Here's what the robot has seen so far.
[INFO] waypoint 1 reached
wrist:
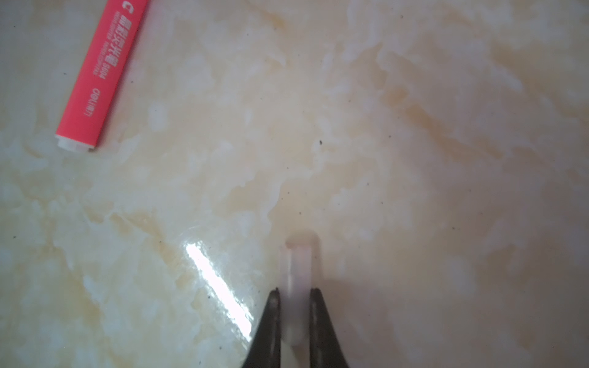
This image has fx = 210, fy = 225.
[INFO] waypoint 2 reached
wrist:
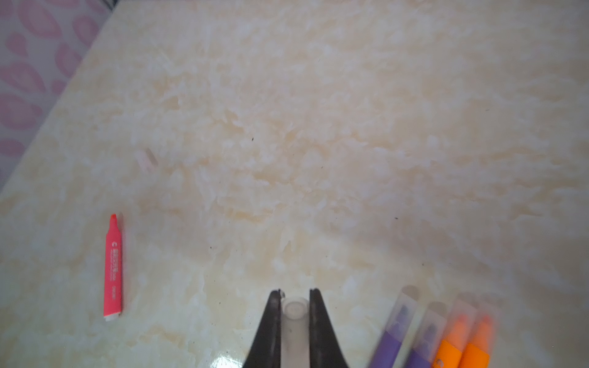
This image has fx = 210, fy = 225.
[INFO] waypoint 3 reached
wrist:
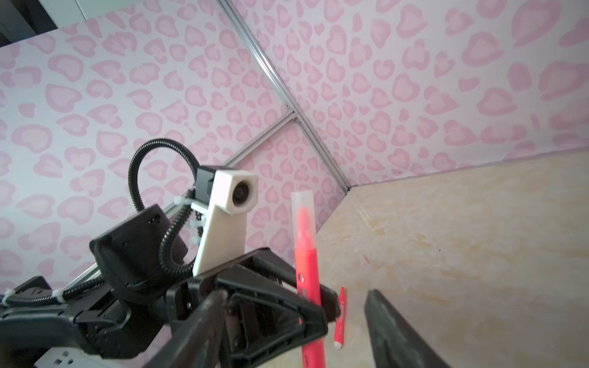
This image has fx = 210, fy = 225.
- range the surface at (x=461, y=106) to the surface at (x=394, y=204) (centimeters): 27.8
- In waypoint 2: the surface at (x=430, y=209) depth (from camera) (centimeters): 21.6
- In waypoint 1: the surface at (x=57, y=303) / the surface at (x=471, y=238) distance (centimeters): 21.4
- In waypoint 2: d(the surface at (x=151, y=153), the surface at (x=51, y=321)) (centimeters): 23.6
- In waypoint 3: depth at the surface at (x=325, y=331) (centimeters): 12.4
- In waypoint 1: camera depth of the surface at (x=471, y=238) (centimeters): 9.5
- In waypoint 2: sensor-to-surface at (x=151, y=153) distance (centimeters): 31.3
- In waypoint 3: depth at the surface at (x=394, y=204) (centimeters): 61.3
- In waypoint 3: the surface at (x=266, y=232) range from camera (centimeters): 78.2
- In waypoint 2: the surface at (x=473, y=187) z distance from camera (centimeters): 21.4
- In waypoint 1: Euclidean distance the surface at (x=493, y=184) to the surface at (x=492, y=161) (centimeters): 1.1
